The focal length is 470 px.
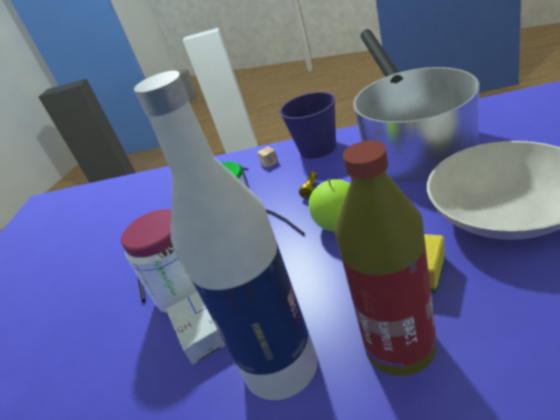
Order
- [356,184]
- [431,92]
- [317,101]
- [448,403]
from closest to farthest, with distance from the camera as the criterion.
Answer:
[356,184] → [448,403] → [431,92] → [317,101]

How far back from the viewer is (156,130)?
304 millimetres

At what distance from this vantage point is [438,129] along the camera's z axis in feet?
1.955

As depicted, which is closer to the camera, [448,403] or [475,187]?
[448,403]

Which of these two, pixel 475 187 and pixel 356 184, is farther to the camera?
pixel 475 187

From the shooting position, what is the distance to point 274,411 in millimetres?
426

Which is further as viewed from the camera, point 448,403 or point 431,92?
point 431,92

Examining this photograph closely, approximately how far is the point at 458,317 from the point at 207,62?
1726 mm

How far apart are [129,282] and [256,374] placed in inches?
11.58

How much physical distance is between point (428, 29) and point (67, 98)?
1.997 meters

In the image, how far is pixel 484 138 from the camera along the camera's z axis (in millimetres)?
688

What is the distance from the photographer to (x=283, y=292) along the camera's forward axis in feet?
1.248

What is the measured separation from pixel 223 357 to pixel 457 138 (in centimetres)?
40.2

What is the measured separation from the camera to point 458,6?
2.408m

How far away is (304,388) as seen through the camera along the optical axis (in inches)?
17.19

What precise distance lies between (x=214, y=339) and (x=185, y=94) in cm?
28.6

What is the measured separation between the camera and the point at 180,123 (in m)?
0.299

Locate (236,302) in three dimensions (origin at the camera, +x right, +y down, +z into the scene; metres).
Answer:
(-0.033, 0.071, 0.358)

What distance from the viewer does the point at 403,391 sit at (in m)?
0.408

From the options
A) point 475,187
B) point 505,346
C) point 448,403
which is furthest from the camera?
point 475,187

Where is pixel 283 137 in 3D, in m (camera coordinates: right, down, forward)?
(0.019, -0.447, 2.886)

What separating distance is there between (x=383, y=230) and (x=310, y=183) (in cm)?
36.0

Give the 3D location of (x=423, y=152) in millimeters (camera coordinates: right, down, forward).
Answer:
(190, -76, 616)
